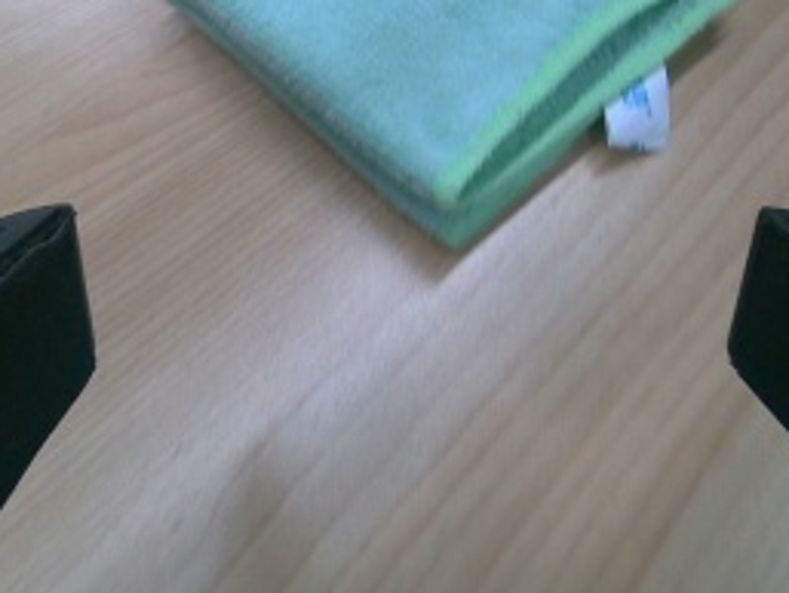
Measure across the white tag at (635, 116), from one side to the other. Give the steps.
Real size: about 1.8 cm
Opposite edges: (635, 84), (635, 152)
Size in pixels = 152 - 84 = 68 px
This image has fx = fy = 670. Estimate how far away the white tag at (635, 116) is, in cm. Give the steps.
Distance from the camera = focal length * real size / size in pixels = 670 * 1.8 / 68 = 17.7 cm
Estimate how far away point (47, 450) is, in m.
0.150
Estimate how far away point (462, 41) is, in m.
0.170
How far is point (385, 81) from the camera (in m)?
0.165
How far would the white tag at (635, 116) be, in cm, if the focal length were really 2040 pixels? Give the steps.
Distance from the camera = focal length * real size / size in pixels = 2040 * 1.8 / 68 = 54.0 cm
